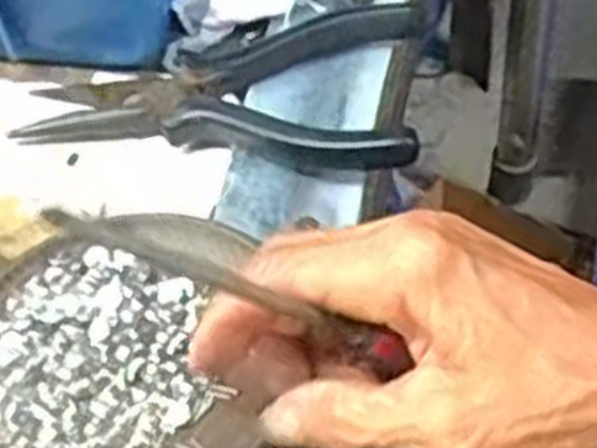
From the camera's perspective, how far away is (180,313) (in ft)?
1.189

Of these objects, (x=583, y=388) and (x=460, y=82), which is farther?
(x=460, y=82)

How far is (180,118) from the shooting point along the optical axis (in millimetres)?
406

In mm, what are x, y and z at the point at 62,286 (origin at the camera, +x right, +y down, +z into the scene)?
(-78, 21, 369)

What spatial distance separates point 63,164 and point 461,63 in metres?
0.946

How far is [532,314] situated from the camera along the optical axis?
27.3 cm

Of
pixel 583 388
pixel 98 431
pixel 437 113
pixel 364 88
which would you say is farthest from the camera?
pixel 437 113

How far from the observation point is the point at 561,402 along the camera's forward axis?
26.7 centimetres

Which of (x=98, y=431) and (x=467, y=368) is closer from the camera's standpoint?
(x=467, y=368)

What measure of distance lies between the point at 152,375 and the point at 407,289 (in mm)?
111

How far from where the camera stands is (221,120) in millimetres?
404

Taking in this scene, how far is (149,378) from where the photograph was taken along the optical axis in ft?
1.145

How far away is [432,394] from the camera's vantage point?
273 mm

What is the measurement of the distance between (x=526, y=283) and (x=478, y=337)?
0.020 metres

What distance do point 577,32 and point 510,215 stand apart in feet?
1.227

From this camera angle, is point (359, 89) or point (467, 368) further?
point (359, 89)

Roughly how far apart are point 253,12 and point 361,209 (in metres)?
0.106

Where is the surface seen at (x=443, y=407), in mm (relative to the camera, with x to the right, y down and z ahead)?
(35, 45, 270)

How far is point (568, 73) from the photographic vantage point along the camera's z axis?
137.6 cm

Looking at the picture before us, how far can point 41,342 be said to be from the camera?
35.5 centimetres

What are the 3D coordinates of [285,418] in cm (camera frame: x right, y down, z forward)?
(-0.3, 5.2, 29.9)

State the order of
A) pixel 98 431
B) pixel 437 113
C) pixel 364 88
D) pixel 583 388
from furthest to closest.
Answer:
pixel 437 113 > pixel 364 88 > pixel 98 431 > pixel 583 388
